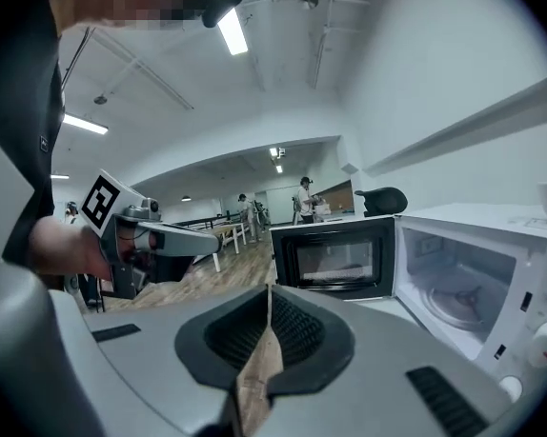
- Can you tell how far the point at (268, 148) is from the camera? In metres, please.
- about 2.547m
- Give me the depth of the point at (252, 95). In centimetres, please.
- about 227.1cm
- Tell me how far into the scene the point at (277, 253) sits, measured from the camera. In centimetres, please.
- about 43.4cm
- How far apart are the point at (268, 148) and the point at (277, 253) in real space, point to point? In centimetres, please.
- about 255.6cm
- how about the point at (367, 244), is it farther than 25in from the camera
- no
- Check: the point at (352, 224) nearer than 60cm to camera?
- yes
